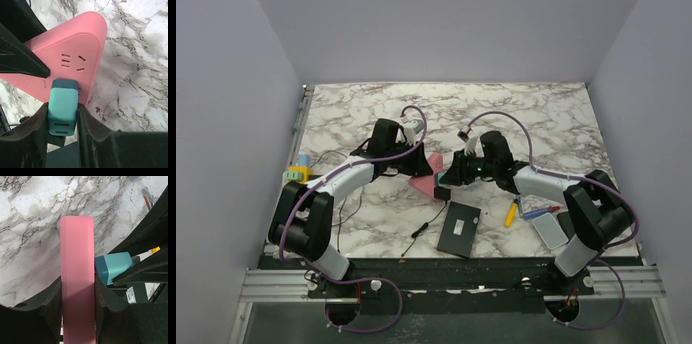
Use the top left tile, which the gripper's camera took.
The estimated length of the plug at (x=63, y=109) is 5 centimeters.
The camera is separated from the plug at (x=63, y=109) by 12 centimeters.
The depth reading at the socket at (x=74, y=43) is 11 centimeters.
